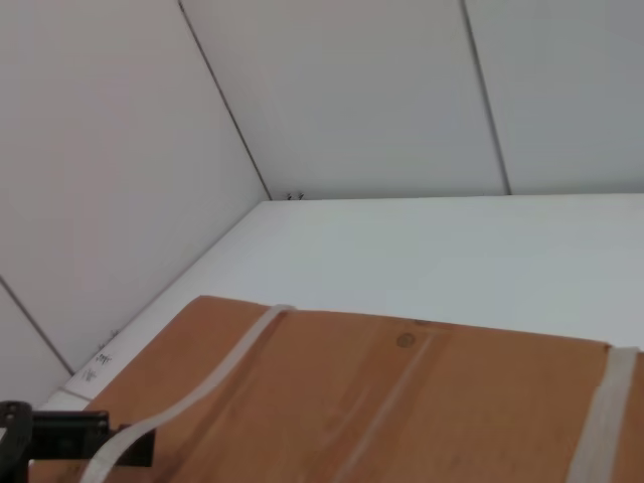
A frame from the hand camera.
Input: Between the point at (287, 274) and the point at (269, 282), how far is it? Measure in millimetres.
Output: 26 mm
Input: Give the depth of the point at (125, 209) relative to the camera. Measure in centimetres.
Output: 81.4 cm
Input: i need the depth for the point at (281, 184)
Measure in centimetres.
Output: 97.1 cm
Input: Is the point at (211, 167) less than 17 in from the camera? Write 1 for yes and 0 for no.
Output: 0
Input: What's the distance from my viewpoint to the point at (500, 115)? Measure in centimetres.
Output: 69.1 cm
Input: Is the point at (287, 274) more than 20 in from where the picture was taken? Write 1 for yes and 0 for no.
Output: 1
